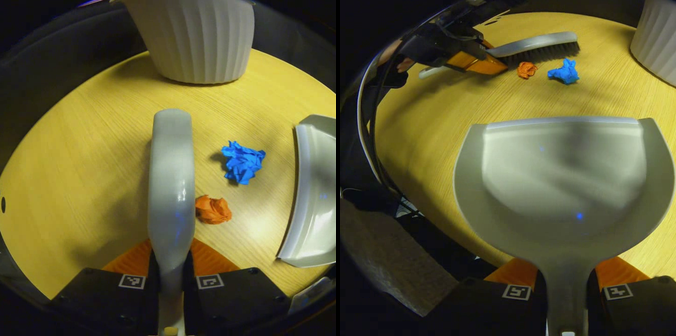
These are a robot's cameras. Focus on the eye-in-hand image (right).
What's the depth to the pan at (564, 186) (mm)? 158 mm
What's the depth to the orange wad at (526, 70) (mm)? 215 mm
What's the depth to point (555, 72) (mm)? 196 mm
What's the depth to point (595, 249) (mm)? 101 mm
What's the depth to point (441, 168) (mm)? 246 mm
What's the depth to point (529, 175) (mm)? 173 mm
